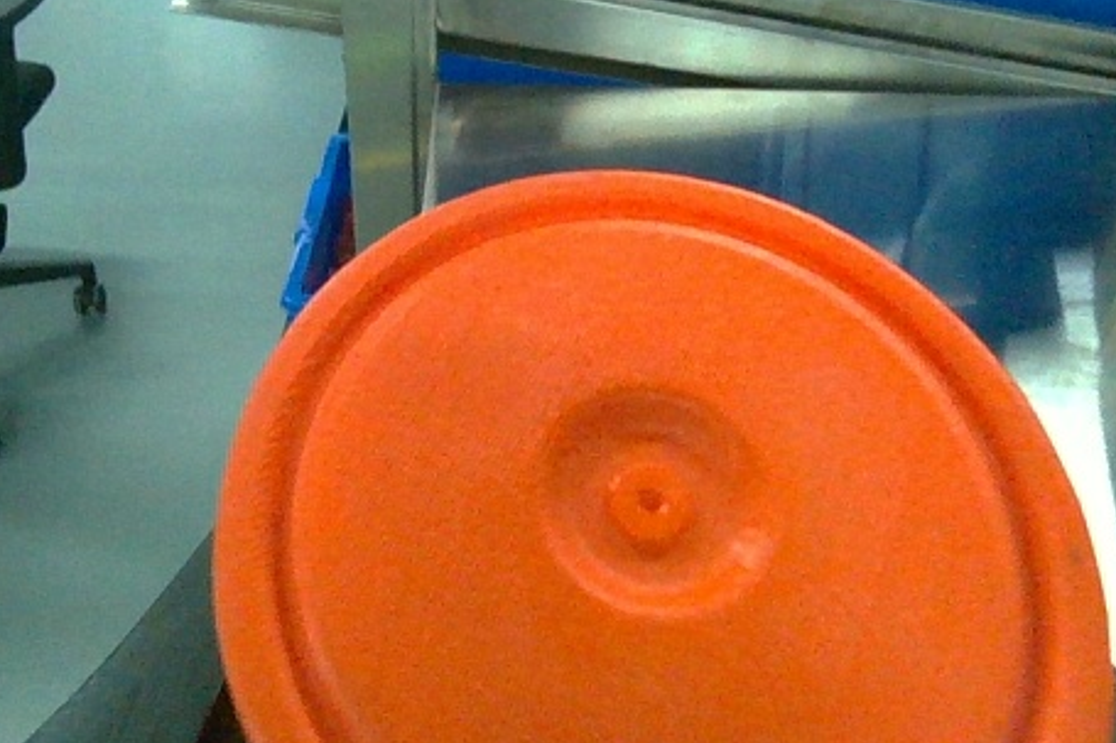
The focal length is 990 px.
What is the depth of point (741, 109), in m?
0.688
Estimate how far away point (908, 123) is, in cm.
67.6
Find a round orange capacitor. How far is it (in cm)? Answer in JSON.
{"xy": [631, 494], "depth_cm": 6.7}
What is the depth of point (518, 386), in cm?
6.7
